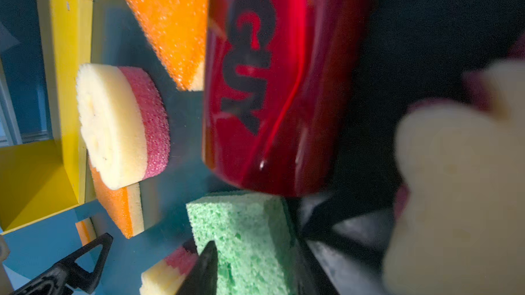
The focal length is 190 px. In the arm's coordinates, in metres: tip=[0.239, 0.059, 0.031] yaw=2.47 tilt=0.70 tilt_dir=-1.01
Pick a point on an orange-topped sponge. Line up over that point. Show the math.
Orange-topped sponge: pixel (168, 5)
Where the gripper would land: (254, 243)
Offset right in the picture ≈ -0.047 m
Offset up in the picture ≈ 0.107 m
Picture right, in the arm's axes = (cos(yaw), sin(yaw)) = (cos(2.47), sin(2.47)) = (-0.783, 0.622)
Picture up, in the arm's axes = (-sin(yaw), cos(yaw)) = (-0.622, -0.783)
Move = offset right · picture right + offset up · picture up = -0.047 · (-0.783, 0.622) + 0.107 · (-0.622, -0.783) = (-0.030, -0.113) m
Goal = tip + move = (0.239, 0.059) + (-0.030, -0.113) = (0.209, -0.054) m
Length of the move = √((-0.030)² + (-0.113)²) = 0.117 m
Lined up before the move (within 0.02 m)? 0.117 ≥ 0.02, so no
